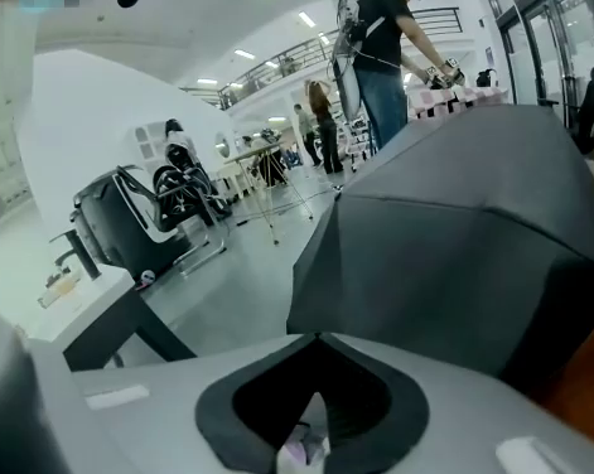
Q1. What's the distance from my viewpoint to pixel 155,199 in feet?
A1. The camera is 4.2 ft from pixel 155,199.

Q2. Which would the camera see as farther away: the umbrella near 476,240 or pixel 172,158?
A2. Pixel 172,158, I'd say.

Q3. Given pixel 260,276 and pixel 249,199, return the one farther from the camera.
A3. Pixel 249,199, it's more distant.

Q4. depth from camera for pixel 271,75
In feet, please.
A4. It's 16.0 ft away.

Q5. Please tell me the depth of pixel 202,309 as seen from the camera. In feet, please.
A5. Approximately 3.2 ft.

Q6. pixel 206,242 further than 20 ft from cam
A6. Nope

